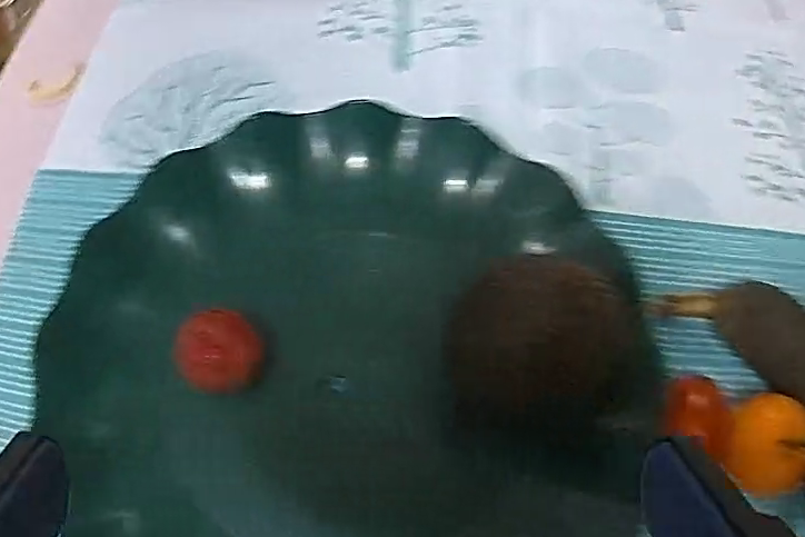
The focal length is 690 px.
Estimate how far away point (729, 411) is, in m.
0.222
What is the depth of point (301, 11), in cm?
36.8
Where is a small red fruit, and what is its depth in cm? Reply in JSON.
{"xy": [218, 354], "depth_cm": 24.1}
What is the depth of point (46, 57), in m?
0.369
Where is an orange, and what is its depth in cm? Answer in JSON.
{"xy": [774, 448], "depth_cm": 20.4}
